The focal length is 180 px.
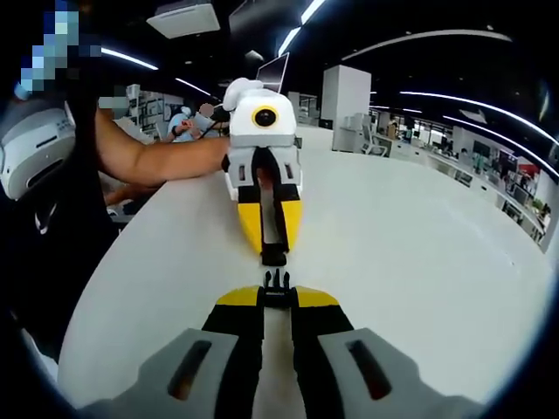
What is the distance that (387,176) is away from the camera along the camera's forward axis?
42.9 cm

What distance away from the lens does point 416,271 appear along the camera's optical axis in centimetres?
14.1

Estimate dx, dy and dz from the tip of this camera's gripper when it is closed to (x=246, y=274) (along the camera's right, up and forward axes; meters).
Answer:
(-0.038, 0.000, 0.018)

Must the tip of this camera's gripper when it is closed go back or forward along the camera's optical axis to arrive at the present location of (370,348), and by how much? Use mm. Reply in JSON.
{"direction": "back", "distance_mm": 82}

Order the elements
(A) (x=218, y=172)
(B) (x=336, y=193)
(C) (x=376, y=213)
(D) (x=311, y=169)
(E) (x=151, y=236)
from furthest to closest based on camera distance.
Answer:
(D) (x=311, y=169) > (A) (x=218, y=172) > (B) (x=336, y=193) > (C) (x=376, y=213) > (E) (x=151, y=236)

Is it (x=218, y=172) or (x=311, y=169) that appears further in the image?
(x=311, y=169)

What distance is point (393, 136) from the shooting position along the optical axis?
2902 mm

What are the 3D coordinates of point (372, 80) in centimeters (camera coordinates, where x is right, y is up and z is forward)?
(284.1, 387.3, 404.4)

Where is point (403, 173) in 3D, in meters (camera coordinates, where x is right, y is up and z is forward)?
(0.407, 0.114, 0.492)

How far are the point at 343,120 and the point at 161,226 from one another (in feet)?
16.066

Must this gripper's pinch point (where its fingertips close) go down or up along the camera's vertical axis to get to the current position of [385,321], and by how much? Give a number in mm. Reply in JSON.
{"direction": "down", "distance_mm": 29}

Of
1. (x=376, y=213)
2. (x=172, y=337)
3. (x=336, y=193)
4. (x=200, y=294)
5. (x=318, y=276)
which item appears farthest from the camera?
(x=336, y=193)

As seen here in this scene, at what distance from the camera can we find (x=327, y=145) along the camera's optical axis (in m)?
2.032

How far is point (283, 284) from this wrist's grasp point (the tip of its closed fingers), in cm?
1.3

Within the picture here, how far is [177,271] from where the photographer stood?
138mm

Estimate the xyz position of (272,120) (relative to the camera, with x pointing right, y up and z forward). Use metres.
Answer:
(-0.006, 0.096, 0.185)

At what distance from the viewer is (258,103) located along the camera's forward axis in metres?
0.173

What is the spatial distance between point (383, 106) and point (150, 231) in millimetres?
6449

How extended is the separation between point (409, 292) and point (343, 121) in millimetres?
4850

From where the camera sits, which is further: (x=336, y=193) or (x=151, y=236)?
(x=336, y=193)

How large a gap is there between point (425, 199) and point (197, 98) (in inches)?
288.64

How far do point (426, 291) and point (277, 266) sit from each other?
0.483 feet

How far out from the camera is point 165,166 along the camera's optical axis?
30.6cm

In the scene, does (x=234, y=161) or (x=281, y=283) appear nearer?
(x=281, y=283)

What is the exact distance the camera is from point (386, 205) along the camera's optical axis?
27.4 cm

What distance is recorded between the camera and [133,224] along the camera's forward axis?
192 mm

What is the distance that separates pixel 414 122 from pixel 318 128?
4.453 meters
